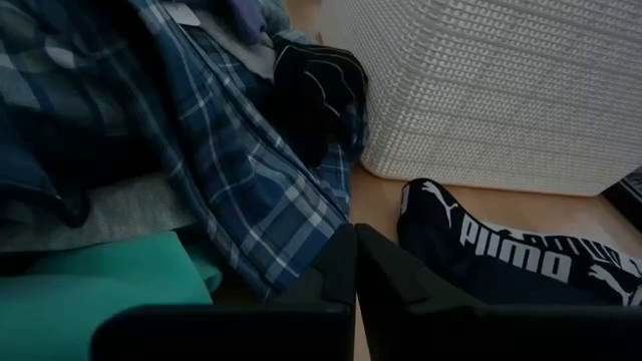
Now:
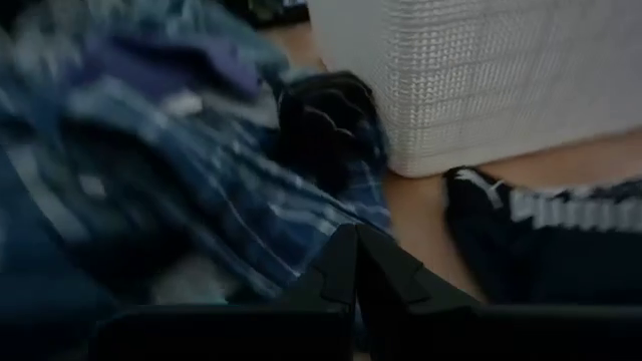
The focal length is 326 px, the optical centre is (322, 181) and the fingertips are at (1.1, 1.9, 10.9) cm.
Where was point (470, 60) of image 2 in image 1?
[472, 83]
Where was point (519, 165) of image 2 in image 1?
[470, 196]
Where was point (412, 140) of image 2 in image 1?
[392, 140]
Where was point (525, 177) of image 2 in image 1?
[473, 208]
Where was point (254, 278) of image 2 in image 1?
[211, 222]
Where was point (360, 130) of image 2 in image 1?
[346, 114]
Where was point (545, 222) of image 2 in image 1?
[485, 250]
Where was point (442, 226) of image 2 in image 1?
[394, 228]
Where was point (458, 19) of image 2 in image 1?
[477, 39]
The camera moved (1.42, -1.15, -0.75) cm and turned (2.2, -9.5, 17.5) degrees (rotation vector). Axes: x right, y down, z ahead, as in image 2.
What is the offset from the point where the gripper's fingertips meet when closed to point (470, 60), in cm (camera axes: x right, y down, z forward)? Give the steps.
Match in image 1: (472, 83)
Lens distortion: small
Corrected for the turn = (472, 83) rotated by (-2.2, 9.5, -17.5) degrees = (501, 37)
Shift in x = 501 − 470 = 31 px
Pixels from centre = 501 − 322 = 179 px
Depth = (focal length × move right − pixels from centre × move ahead) ÷ shift = (326 × 1.42 − 179 × (-0.75)) ÷ 31 = (462.92 − (-134.25)) ÷ 31 = 597.17 ÷ 31 = 19.3 cm
Right of the camera = (x − centre x) × depth ÷ focal length = (470 − 322) × 19.3 ÷ 326 = 8.8 cm
Down from the camera = (y − centre y) × depth ÷ focal length = (60 − 181) × 19.3 ÷ 326 = -7.2 cm
From the fingertips = (right, down, depth) − fingertips = (8.8, -7.2, 19.3) − (1.1, 1.9, 10.9) = (7.7, -9.1, 8.4) cm
Between the fingers? no
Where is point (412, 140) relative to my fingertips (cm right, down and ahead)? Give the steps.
Match in image 1: (392, 140)
Lens distortion: small
Corrected for the turn = (392, 140) rotated by (-2.2, 9.5, -17.5) degrees = (435, 123)
Shift in x = 435 − 412 = 23 px
Pixels from centre = 435 − 322 = 113 px
Depth = (focal length × move right − pixels from centre × move ahead) ÷ shift = (326 × 1.42 − 113 × (-0.75)) ÷ 23 = (462.92 − (-84.75)) ÷ 23 = 547.67 ÷ 23 = 23.8 cm
Right of the camera = (x − centre x) × depth ÷ focal length = (412 − 322) × 23.8 ÷ 326 = 6.6 cm
Down from the camera = (y − centre y) × depth ÷ focal length = (140 − 181) × 23.8 ÷ 326 = -3.0 cm
From the fingertips = (right, down, depth) − fingertips = (6.6, -3.0, 23.8) − (1.1, 1.9, 10.9) = (5.5, -4.9, 12.9) cm
Between the fingers? no
